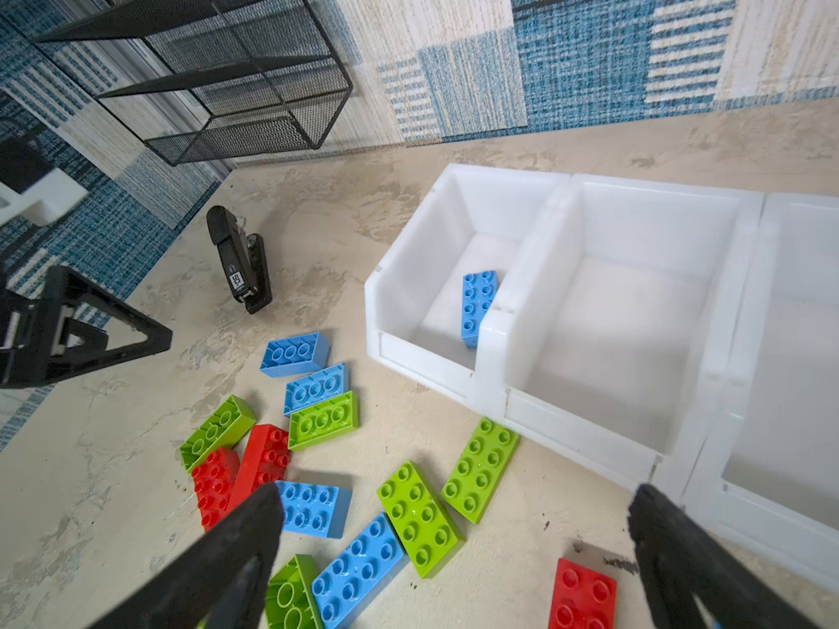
**Suppose someone at the camera is told the blue studded plastic brick at column 370, row 562 is rightward of the red lego at column 583, row 606. Were they told the truth?
A) yes B) no**
B) no

**Would taping a card over the left half of the image leave the red lego at column 583, row 606 mostly uncovered?
A) yes B) no**
A) yes

